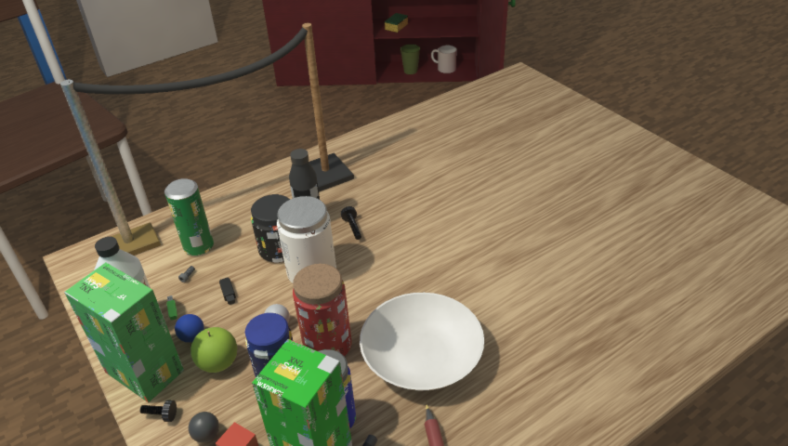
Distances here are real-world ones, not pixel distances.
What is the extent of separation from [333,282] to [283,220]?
0.166m

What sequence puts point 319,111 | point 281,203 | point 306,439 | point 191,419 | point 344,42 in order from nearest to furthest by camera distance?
1. point 306,439
2. point 191,419
3. point 281,203
4. point 319,111
5. point 344,42

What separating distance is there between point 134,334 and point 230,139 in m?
1.836

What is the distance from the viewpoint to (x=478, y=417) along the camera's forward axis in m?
0.928

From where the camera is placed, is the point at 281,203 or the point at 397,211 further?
the point at 397,211

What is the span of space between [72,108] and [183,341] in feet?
1.263

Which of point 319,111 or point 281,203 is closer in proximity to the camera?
point 281,203

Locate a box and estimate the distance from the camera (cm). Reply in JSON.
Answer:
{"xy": [125, 330], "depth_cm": 88.0}

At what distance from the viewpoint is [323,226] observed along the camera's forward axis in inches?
41.74

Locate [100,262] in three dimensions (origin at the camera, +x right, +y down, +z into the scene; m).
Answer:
(-0.415, 0.056, 0.973)

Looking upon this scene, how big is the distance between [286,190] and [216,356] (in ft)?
1.432

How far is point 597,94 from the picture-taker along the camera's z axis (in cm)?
279.5

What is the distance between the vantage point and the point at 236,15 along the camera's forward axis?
3.513m

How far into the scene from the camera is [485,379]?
38.37 inches

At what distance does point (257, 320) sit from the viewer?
3.039 ft

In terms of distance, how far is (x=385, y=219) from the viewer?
49.07 inches

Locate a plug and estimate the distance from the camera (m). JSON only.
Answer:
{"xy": [228, 290], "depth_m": 1.109}

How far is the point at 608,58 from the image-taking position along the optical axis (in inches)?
118.92

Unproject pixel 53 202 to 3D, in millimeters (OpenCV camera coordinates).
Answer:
(-1187, -73, 2395)
